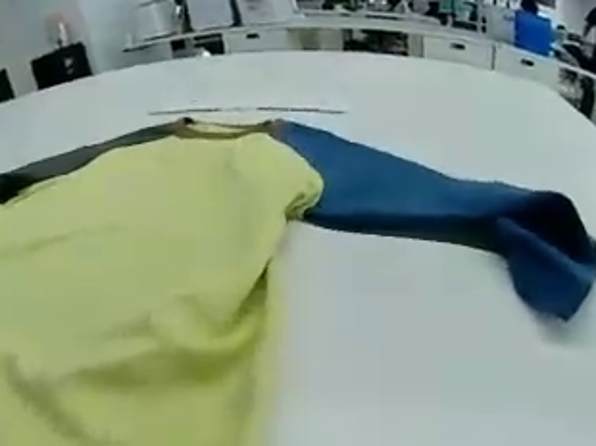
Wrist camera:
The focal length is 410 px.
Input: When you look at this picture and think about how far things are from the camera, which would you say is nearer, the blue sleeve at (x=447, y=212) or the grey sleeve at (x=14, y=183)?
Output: The blue sleeve
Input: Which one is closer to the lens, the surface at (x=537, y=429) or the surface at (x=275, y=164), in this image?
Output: The surface at (x=537, y=429)
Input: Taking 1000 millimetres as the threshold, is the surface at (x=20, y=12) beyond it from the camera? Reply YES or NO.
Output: YES
